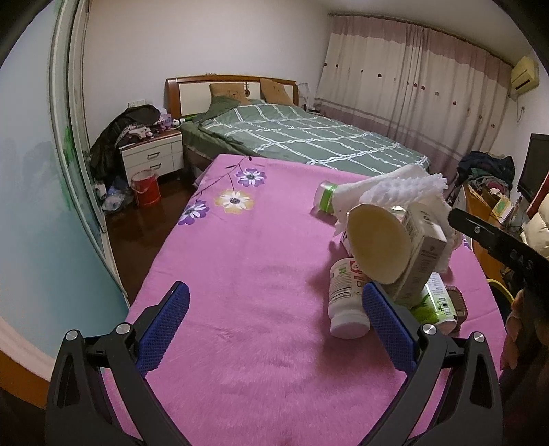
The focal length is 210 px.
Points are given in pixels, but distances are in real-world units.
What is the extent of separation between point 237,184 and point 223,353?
0.322 metres

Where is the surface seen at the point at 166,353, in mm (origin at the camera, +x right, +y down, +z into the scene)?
(-104, 126, 161)

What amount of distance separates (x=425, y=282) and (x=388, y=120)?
320.9 cm

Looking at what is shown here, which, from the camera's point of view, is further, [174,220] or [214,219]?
[174,220]

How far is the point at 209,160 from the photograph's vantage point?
1.527 meters

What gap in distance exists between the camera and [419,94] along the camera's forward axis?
195.9 cm

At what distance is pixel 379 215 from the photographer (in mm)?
184

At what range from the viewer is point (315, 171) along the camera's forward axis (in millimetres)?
480

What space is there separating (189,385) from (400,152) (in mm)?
2131

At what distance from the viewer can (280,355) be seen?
17.9 centimetres

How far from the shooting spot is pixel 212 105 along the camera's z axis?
1.829 metres

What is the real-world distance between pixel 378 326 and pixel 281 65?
322.1cm

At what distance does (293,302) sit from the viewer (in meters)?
0.230

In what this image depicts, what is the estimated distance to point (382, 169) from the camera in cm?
110.5

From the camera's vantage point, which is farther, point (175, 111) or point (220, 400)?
point (175, 111)

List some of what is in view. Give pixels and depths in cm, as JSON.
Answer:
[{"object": "red bucket", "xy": [146, 189], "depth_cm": 149.0}, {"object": "white pill bottle", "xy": [345, 302], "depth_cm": 18.8}, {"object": "pink flowered tablecloth", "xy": [247, 268], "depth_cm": 26.4}, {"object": "nightstand", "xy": [150, 158], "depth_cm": 156.8}, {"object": "round paper lid", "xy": [377, 250], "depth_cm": 18.8}]

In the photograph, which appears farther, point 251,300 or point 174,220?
point 174,220

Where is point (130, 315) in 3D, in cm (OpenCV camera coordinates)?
(-16.2, 10.3, 18.5)
